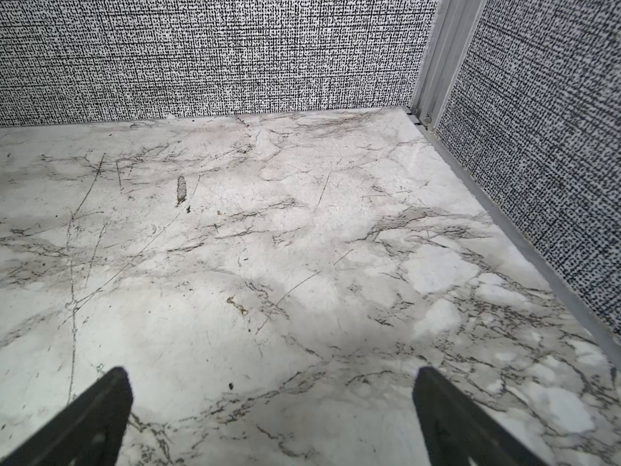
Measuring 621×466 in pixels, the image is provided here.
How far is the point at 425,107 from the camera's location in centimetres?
42.6

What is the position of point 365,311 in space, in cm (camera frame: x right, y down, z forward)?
(3.6, 5.0, 21.1)

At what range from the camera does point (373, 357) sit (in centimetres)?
19.1

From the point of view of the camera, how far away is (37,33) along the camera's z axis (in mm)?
295

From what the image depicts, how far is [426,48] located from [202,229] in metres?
0.347

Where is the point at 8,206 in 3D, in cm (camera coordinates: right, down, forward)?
(-29.7, -2.3, 25.0)

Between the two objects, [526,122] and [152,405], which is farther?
[526,122]

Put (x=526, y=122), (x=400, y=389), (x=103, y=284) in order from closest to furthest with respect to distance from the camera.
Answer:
(x=400, y=389), (x=103, y=284), (x=526, y=122)

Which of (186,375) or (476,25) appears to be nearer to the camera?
(186,375)

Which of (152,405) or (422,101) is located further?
(422,101)

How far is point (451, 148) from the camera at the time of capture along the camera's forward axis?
1.459 feet

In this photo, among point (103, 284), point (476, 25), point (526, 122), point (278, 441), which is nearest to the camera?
point (278, 441)

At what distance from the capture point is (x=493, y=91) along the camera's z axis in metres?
0.375

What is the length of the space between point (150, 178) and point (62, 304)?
14.5 centimetres

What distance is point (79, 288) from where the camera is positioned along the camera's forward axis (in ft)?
0.649

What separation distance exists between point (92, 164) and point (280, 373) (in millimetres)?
304

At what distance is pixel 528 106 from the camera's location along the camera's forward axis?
1.107 feet

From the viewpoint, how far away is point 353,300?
0.707 ft

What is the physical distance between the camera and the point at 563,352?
0.680ft

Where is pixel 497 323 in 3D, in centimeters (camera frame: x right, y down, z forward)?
(12.2, 5.6, 21.6)

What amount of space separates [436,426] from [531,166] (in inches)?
13.15

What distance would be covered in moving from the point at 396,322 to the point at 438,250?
8.1cm

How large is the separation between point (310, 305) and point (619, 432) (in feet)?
0.561
